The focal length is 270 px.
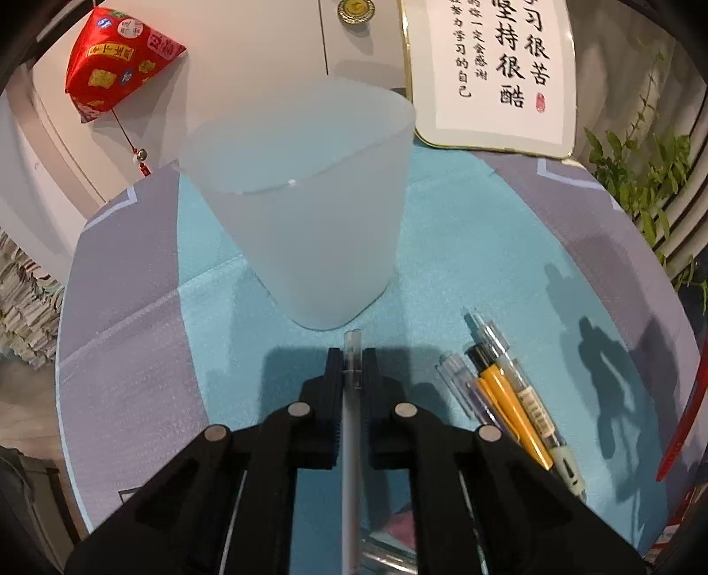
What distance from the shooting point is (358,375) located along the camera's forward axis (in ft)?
0.39

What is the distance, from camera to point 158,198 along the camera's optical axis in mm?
201

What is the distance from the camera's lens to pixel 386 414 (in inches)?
3.05

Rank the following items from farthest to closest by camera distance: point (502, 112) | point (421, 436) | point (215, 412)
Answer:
1. point (502, 112)
2. point (215, 412)
3. point (421, 436)

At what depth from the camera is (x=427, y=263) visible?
15.3 cm

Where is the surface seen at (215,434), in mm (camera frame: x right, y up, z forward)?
(-41, -43, 64)

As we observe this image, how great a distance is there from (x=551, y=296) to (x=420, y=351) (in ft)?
0.31

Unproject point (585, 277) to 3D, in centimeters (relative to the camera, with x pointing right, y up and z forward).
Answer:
(16.5, 0.8, 14.3)

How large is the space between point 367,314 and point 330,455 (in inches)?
3.26

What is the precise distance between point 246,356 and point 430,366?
0.09 meters

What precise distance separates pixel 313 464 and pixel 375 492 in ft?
0.19

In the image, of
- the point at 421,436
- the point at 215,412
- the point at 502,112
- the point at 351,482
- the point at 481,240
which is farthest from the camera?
the point at 502,112

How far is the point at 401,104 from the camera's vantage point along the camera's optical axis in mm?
70

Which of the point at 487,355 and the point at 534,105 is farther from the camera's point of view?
the point at 534,105

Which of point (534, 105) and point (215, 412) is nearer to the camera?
point (215, 412)

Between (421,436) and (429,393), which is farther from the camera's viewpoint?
(429,393)

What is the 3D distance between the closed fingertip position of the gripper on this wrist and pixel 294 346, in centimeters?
3.1

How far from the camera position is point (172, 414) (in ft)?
0.38

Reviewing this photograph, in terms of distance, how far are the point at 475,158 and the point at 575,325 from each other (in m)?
0.16

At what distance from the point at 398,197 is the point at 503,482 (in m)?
0.09

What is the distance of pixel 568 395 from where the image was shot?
109mm

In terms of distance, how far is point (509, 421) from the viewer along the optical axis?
103mm

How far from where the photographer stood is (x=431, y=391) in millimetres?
119

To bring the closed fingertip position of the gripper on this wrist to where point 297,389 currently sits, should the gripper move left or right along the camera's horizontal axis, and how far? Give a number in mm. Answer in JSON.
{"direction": "left", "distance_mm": 28}

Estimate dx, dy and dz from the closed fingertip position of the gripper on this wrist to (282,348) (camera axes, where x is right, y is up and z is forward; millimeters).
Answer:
(-37, 4, 2)

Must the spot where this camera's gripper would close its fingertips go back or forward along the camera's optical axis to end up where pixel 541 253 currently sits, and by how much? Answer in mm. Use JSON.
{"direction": "forward", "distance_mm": 23}

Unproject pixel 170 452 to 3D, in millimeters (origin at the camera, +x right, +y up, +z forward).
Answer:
(-103, -91, 103)
